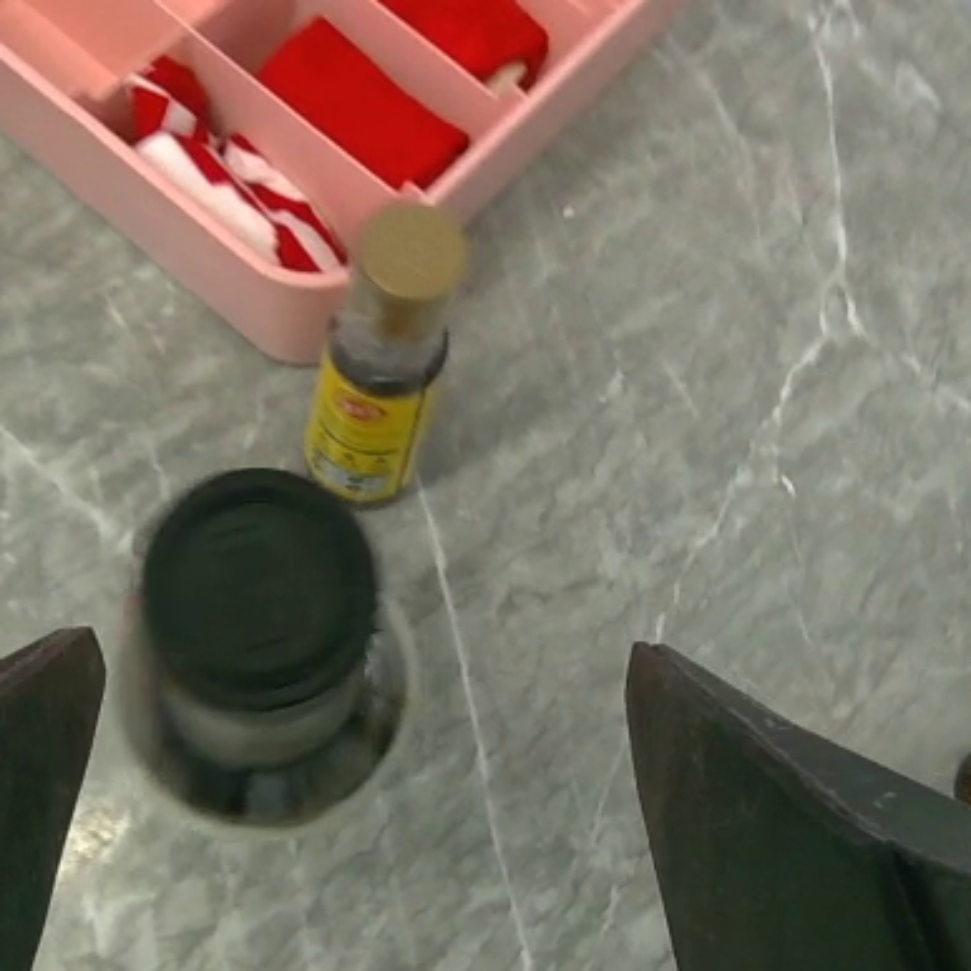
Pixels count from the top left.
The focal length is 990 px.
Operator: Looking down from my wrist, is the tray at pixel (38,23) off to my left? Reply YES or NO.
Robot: YES
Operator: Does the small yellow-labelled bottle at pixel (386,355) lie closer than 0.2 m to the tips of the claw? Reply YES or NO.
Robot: YES
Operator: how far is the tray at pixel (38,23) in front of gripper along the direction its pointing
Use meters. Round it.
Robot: 0.36 m more.
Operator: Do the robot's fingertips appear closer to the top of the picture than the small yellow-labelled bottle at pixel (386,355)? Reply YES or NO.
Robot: NO.
